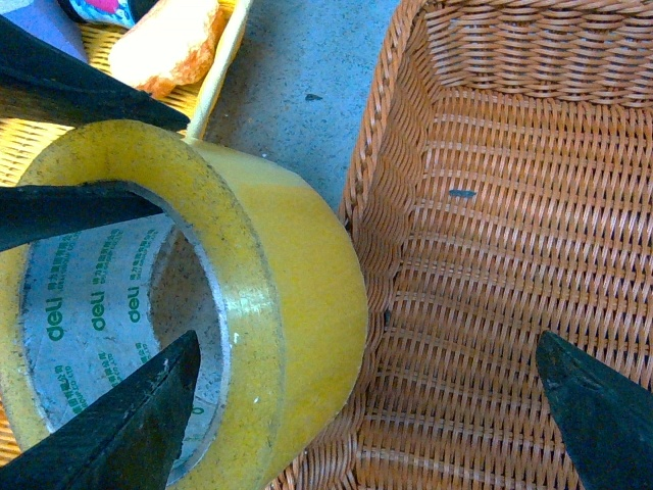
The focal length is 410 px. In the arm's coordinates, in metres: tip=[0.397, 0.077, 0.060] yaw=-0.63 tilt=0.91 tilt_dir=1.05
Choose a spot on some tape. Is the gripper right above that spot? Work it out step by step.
Tape: at (286, 264)
Where the gripper would land: (361, 347)
Offset right in the picture ≈ -0.014 m
Offset up in the picture ≈ 0.013 m
Picture right, in the arm's axes = (cos(yaw), sin(yaw)) = (cos(-0.63), sin(-0.63)) = (0.808, -0.589)
Picture up, in the arm's axes = (-sin(yaw), cos(yaw)) = (0.589, 0.808)
Move = offset right * picture right + offset up * picture up = -0.014 * (0.808, -0.589) + 0.013 * (0.589, 0.808) = (-0.004, 0.019) m
New position = tip + move = (0.397, 0.077) + (-0.004, 0.019) = (0.393, 0.096) m
Length of the move = sqrt((-0.004)^2 + 0.019^2) = 0.019 m
Lined up (within 0.02 m)? 0.019 < 0.02, so yes
